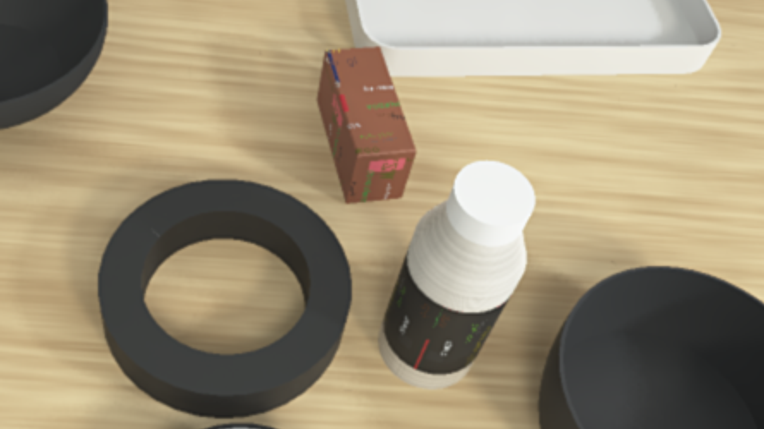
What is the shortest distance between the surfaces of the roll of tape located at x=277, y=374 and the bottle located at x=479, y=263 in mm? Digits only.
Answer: 16
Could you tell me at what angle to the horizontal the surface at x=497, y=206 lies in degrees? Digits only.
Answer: 0
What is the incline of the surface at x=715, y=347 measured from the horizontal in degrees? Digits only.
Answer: 76
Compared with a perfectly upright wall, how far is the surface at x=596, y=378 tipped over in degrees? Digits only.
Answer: 90
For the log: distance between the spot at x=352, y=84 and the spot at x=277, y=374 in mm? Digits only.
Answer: 162
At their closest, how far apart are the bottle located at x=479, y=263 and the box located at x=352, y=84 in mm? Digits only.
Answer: 62
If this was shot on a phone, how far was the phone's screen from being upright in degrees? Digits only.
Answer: 53
